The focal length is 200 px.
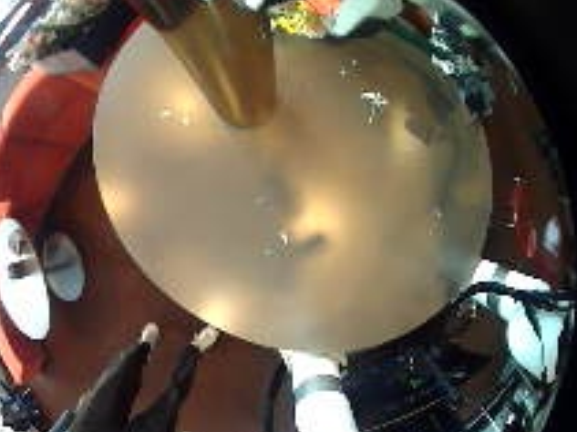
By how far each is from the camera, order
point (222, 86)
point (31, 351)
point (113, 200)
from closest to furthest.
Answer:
point (222, 86) → point (113, 200) → point (31, 351)

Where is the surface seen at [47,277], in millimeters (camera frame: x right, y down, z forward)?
(-1857, 365, 817)

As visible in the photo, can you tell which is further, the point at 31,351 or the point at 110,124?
the point at 31,351

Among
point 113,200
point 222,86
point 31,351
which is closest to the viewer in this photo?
point 222,86

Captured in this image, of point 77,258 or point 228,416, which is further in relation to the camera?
point 228,416

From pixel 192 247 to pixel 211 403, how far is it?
1545 mm

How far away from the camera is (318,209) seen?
13.51 inches

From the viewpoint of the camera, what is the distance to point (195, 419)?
1003 mm

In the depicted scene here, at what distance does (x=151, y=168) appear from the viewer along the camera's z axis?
12.39 inches

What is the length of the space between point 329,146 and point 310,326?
0.305 metres

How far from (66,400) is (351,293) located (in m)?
3.458

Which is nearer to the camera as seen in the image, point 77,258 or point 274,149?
point 274,149

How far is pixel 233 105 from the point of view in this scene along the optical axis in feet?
0.841

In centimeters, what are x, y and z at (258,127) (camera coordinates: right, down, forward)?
(-4.1, -14.6, 33.6)

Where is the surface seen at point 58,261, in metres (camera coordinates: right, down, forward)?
(-1.718, 0.232, 0.887)

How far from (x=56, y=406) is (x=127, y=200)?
3.909m

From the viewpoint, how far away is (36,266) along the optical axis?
516mm

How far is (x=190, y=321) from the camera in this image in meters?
1.059

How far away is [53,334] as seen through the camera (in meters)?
0.856

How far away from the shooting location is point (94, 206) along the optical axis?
3.327ft

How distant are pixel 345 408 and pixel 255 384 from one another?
48.64 inches

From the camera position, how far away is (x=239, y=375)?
1.075 metres

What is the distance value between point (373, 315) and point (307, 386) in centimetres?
17.2
